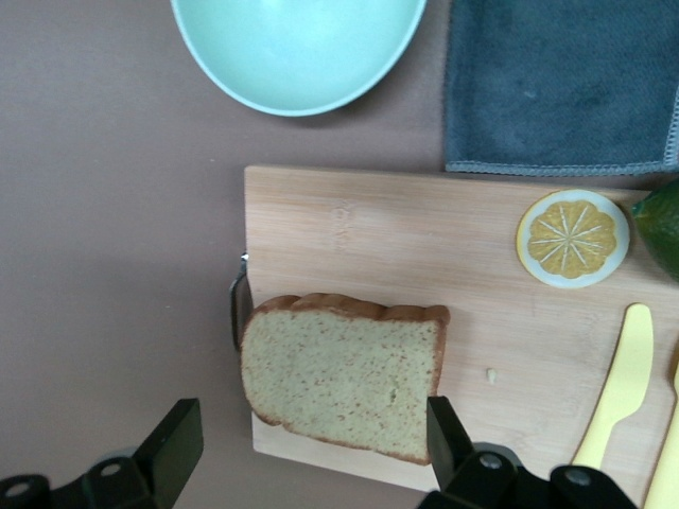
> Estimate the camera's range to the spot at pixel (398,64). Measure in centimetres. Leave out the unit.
24.5
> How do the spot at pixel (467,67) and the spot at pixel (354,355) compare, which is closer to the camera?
spot at pixel (467,67)
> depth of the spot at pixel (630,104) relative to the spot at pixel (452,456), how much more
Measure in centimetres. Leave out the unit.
10.3
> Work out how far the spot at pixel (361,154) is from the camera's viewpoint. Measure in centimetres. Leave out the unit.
26.4
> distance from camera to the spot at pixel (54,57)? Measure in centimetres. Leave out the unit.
29.7
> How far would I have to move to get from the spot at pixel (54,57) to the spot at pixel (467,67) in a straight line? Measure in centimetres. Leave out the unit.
29.1
